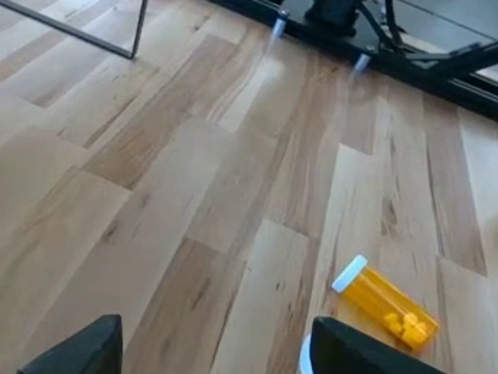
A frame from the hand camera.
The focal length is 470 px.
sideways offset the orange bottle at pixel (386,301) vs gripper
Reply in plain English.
The horizontal offset in the image from the tool tip to the orange bottle at pixel (386,301) is 4 inches to the right.
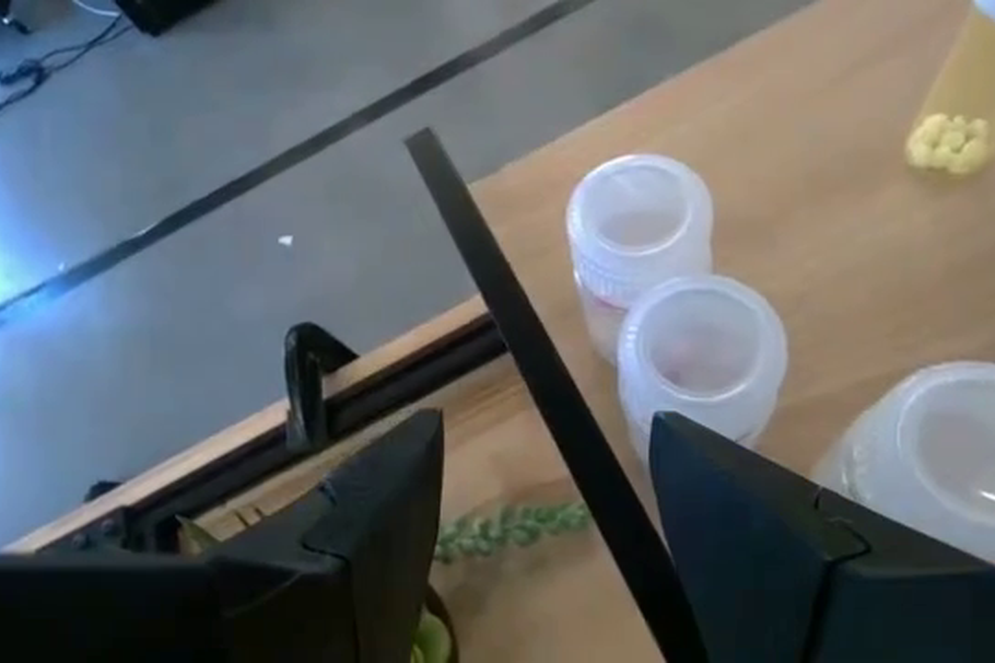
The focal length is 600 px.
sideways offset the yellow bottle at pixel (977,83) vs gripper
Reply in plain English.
The horizontal offset in the image from the tool tip to the yellow bottle at pixel (977,83) is 4 inches to the right.
